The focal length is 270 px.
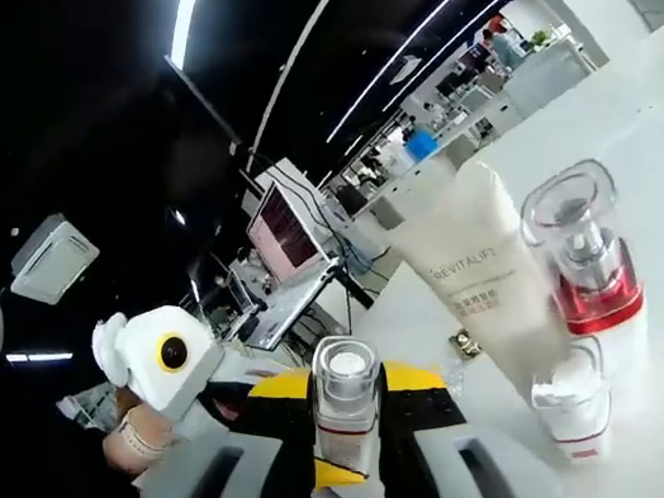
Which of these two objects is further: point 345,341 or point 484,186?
point 345,341

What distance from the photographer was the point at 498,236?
8.1 cm

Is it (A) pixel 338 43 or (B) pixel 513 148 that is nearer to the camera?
(B) pixel 513 148

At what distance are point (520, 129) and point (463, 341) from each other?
0.836m

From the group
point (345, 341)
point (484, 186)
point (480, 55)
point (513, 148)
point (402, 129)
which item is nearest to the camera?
point (484, 186)

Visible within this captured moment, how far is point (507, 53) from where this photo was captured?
232.3cm

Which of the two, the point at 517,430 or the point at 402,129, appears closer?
the point at 517,430

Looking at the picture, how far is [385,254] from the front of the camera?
3.729m

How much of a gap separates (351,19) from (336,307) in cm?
326.3

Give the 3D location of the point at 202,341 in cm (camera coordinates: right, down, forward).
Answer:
(-9.4, 6.6, 16.8)

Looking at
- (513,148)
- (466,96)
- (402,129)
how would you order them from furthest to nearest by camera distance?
(402,129), (466,96), (513,148)

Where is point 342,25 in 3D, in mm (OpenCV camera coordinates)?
(78, -2711, 2404)

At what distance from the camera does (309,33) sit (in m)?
2.279

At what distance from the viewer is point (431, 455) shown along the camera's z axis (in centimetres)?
4.4

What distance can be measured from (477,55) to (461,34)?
755 mm

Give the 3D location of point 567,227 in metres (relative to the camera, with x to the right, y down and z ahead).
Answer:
(0.071, -0.006, 0.057)

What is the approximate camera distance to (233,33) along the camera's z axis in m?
1.721

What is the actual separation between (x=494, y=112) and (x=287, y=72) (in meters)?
2.391

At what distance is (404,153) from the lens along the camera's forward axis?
277.4 centimetres

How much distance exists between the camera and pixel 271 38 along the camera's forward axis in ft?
6.739

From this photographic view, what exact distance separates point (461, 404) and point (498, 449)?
208 millimetres

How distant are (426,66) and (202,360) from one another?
5844 mm

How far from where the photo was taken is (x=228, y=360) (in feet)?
0.612
